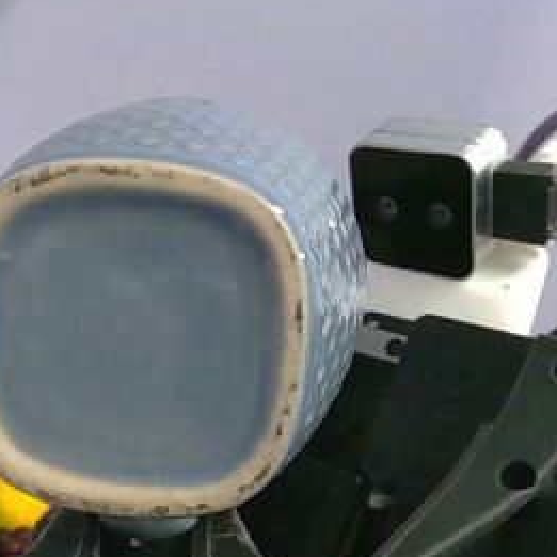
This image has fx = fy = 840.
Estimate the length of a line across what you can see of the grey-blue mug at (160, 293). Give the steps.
Physical span ≈ 5.2 cm
Opposite edges: (160, 101), (160, 519)
Span in the image = 519 − 101 = 418 px
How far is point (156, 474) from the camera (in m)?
0.10
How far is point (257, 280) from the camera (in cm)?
9.3
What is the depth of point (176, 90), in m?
0.79
